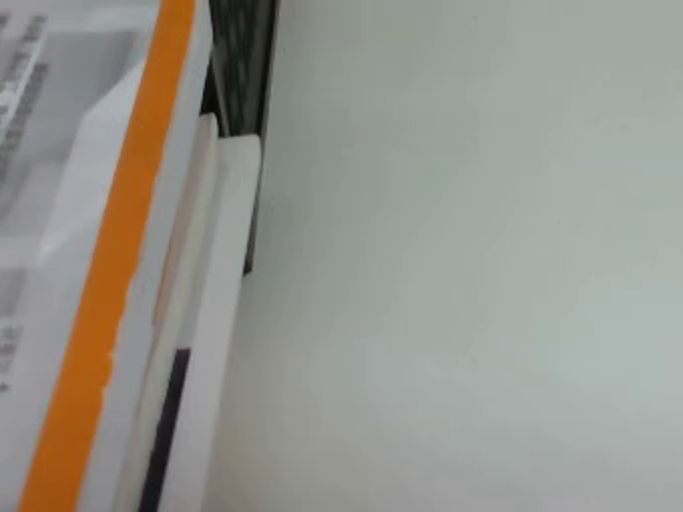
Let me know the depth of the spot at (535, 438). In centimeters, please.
Roughly 32.4cm
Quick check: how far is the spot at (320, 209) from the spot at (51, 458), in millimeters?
Roughly 203mm
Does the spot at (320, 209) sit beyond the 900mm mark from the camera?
No
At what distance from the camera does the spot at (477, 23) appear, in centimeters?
Roughly 47.7cm
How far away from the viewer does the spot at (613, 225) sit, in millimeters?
Roughly 385mm
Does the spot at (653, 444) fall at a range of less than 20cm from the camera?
No
